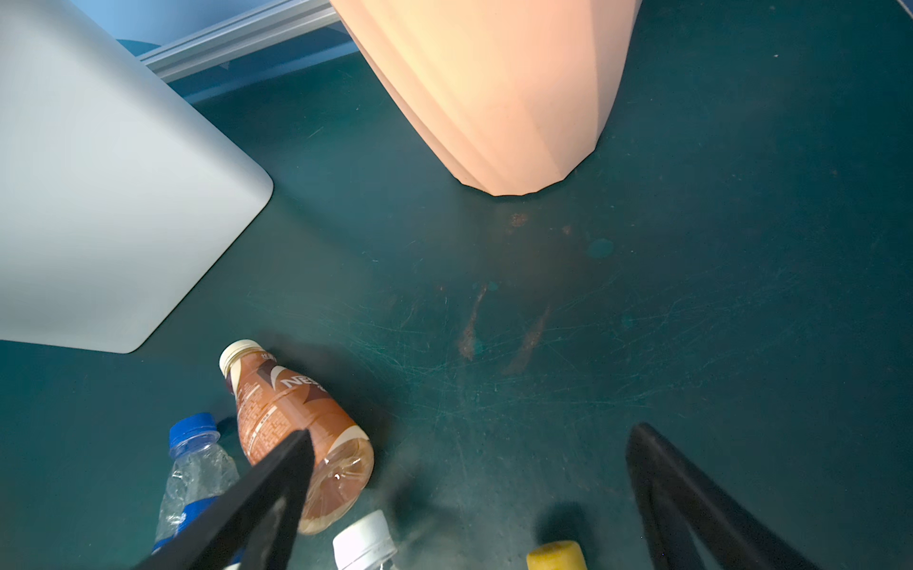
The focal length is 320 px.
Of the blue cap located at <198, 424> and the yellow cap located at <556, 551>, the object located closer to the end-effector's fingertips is the yellow cap.
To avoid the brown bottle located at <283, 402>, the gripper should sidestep right.
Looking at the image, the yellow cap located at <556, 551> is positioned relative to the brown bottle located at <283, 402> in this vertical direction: down.
